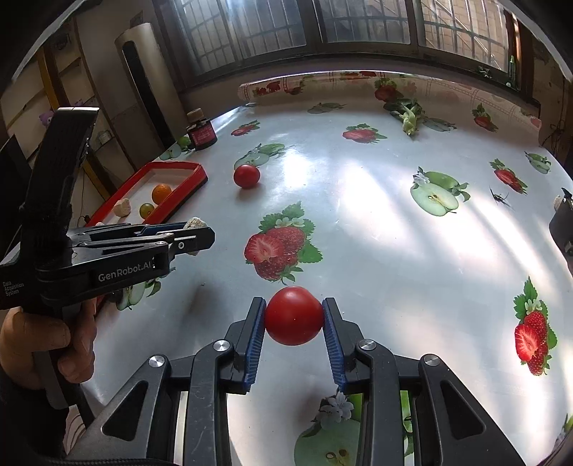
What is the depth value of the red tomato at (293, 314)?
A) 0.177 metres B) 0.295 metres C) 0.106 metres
C
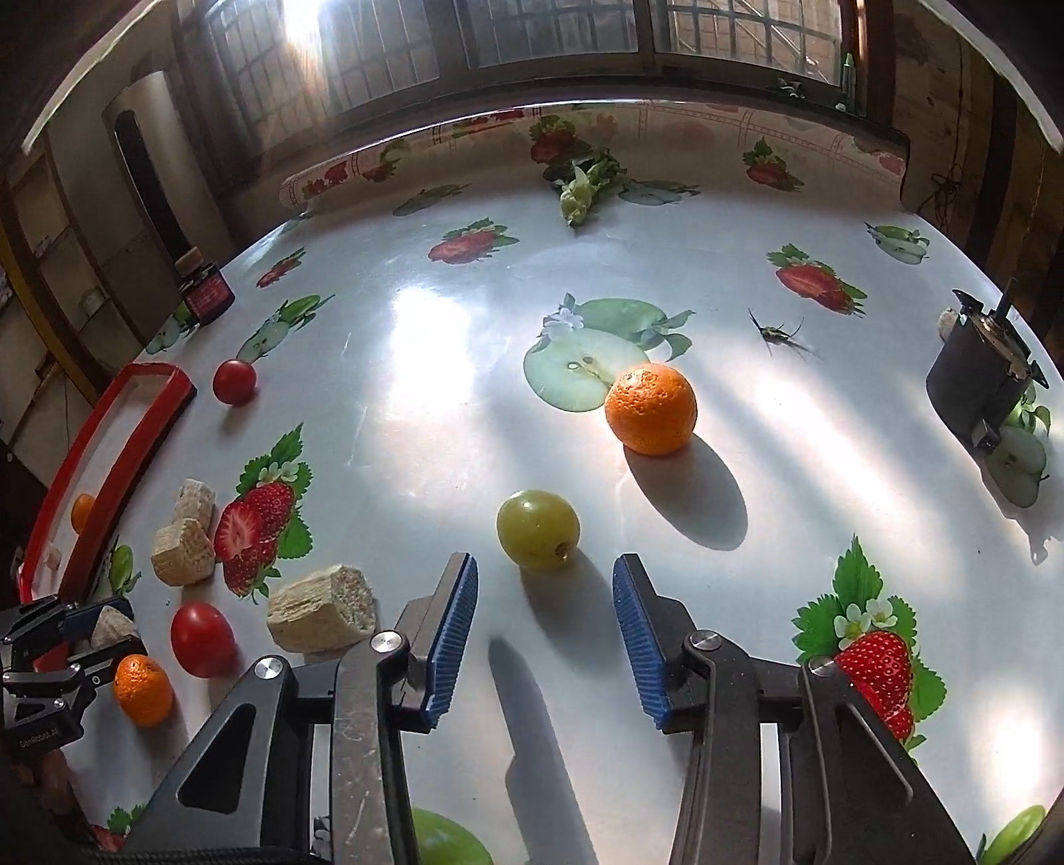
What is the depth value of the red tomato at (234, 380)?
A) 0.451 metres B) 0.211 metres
B
